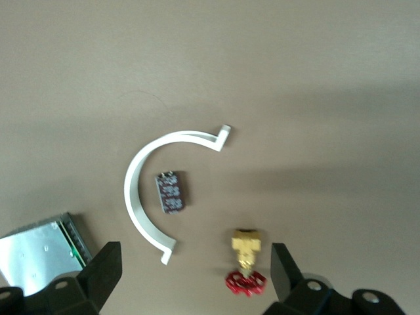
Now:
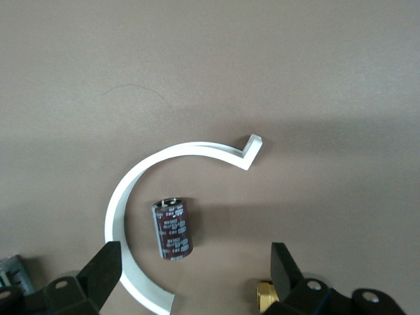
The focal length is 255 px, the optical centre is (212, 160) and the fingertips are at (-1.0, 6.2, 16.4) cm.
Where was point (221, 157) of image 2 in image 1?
[201, 142]
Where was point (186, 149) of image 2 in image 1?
[177, 137]
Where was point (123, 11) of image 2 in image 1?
[127, 37]
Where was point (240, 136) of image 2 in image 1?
[217, 126]
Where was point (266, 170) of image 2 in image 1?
[236, 150]
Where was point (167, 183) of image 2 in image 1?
[166, 160]
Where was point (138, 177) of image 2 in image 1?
[145, 157]
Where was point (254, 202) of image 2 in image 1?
[228, 173]
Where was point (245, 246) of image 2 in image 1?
[223, 204]
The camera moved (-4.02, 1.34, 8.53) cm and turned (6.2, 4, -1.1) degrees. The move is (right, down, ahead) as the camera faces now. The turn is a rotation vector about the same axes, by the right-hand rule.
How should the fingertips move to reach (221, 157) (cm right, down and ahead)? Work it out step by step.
Same point in image 1: (201, 142)
Lens distortion: small
Corrected for the turn = (201, 142) rotated by (-6.2, -4, 1.1) degrees = (183, 169)
Parallax in x = 183 - 221 = -38 px
Pixels from centre = 183 - 212 = -29 px
Depth = (focal length * move right - pixels from centre * move ahead) / parallax = (255 * (-4.02) - (-29) * 8.53) / (-38) = (-1025.1 - (-247.37)) / (-38) = -777.73 / (-38) = 20.5 cm
Right of the camera = (x - centre x) * depth / focal length = (221 - 212) * 20.5 / 255 = 0.7 cm
Down from the camera = (y - centre y) * depth / focal length = (157 - 160) * 20.5 / 255 = -0.2 cm
From the fingertips = (right, down, depth) - fingertips = (0.7, -0.2, 20.5) - (-1.0, 6.2, 16.4) = (1.7, -6.4, 4.1) cm
Between the fingers? no
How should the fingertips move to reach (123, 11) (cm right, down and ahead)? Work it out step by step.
Same point in image 1: (127, 37)
Lens distortion: small
Corrected for the turn = (127, 37) rotated by (-6.2, -4, 1.1) degrees = (113, 65)
Parallax in y = 65 - 11 = 54 px
Pixels from centre = 65 - 160 = -95 px
Depth = (focal length * move down - pixels from centre * move ahead) / parallax = (255 * 1.34 - (-95) * 8.53) / 54 = (341.7 - (-810.35)) / 54 = 1152.05 / 54 = 21.3 cm
Right of the camera ≈ -7.5 cm
Down from the camera ≈ -12.6 cm
From the fingertips = (right, down, depth) - fingertips = (-7.5, -12.6, 21.3) - (-1.0, 6.2, 16.4) = (-6.5, -18.8, 4.9) cm
Between the fingers? no
